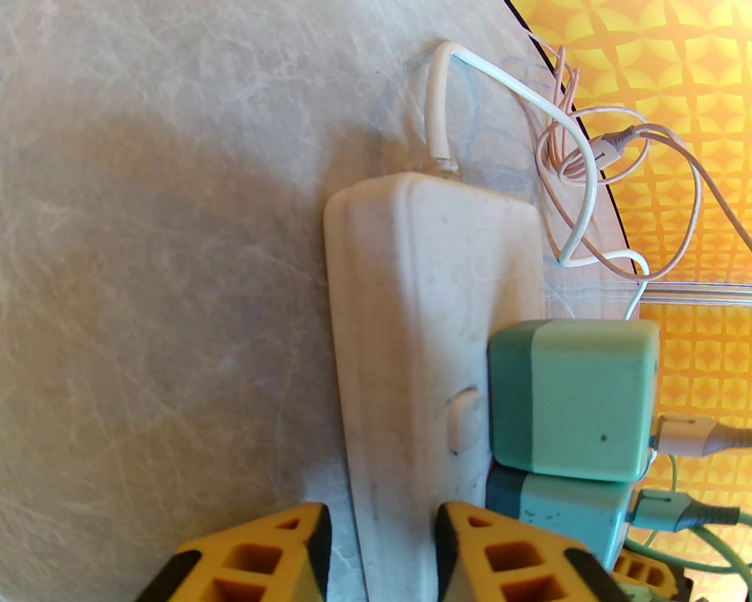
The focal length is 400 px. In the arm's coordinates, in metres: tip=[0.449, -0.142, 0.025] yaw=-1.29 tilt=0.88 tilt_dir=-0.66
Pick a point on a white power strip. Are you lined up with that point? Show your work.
White power strip: at (405, 283)
Going straight down, the gripper lands at: (315, 480)
Gap right in the picture: about -0.001 m
Gap up in the picture: about 0.052 m
Picture right, in the arm's axes = (cos(yaw), sin(yaw)) = (cos(-1.29), sin(-1.29)) = (0.277, -0.961)
Picture up, in the arm's axes = (-sin(yaw), cos(yaw)) = (0.961, 0.277)
Move = gap right * picture right + gap up * picture up = -0.001 * (0.277, -0.961) + 0.052 * (0.961, 0.277) = (0.050, 0.015) m
Target = tip + move = (0.449, -0.142) + (0.050, 0.015) = (0.499, -0.127) m
Distance to move = sqrt(0.050^2 + 0.015^2) = 0.052 m
Lined up (within 0.02 m)? 0.052 >= 0.02, so no
